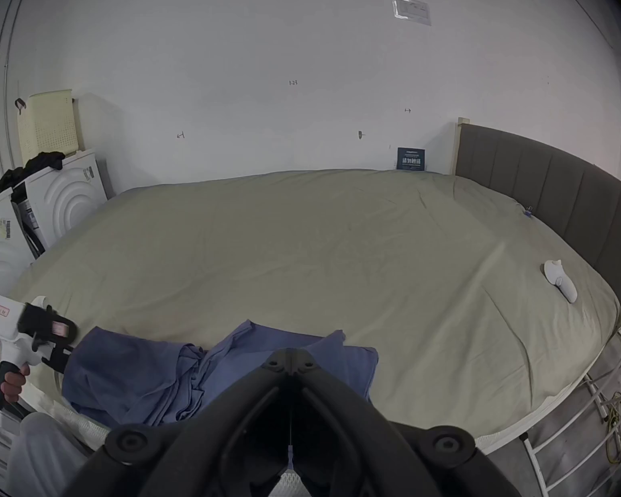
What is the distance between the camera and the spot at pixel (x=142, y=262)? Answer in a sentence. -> Looking through the camera, the spot at pixel (x=142, y=262) is about 446 millimetres away.
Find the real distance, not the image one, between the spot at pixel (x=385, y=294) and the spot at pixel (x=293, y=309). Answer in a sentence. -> The direct distance between the spot at pixel (x=385, y=294) and the spot at pixel (x=293, y=309) works out to 158 millimetres.
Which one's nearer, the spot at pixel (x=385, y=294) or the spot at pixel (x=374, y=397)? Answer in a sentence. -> From the camera's viewpoint, the closer of the spot at pixel (x=385, y=294) and the spot at pixel (x=374, y=397) is the spot at pixel (x=374, y=397).
